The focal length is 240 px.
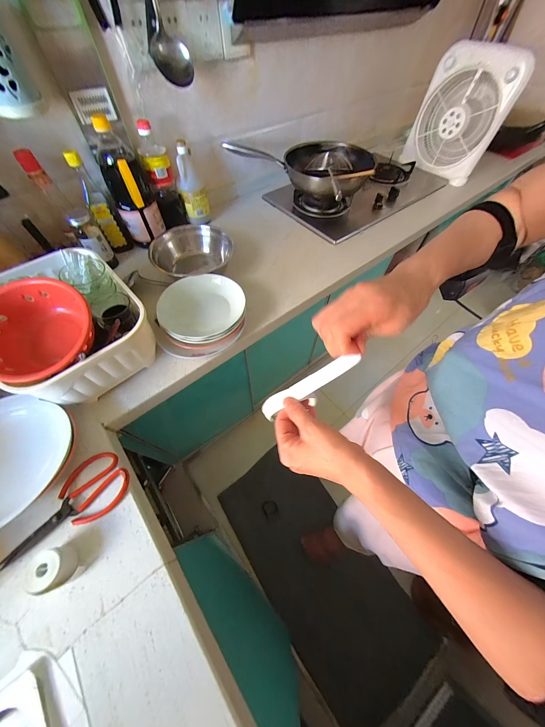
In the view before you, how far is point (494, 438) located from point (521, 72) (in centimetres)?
132.3

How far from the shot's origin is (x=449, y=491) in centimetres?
27.0

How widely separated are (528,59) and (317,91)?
67.5 centimetres

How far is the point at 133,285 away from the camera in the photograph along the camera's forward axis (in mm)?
616

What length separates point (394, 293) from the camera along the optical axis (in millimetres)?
213

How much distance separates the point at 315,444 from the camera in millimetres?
235

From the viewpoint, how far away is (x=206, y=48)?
23.88 inches

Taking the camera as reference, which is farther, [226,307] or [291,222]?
[291,222]

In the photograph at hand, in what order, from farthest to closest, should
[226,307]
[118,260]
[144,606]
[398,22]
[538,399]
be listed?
[398,22] → [118,260] → [226,307] → [144,606] → [538,399]

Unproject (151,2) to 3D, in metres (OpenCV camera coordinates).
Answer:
(-0.249, -0.739, 0.484)

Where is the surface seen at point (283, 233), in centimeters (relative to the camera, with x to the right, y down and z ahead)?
(3.9, -44.4, 80.6)

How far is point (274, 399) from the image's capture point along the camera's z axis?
302 millimetres

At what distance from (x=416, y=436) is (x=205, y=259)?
0.711m

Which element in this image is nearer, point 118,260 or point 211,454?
point 118,260

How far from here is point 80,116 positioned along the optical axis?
0.548 m

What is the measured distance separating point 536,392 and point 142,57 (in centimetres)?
96.4

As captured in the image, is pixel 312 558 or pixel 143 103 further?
pixel 312 558

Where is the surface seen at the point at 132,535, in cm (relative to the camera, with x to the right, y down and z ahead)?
(-23.1, 28.3, 39.0)

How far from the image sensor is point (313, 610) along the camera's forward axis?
891 mm

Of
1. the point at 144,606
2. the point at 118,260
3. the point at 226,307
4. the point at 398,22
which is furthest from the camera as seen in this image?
the point at 398,22

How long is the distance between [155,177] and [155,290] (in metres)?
0.328

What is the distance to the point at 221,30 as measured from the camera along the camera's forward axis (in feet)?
1.979

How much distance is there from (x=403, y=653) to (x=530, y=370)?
1.202 metres
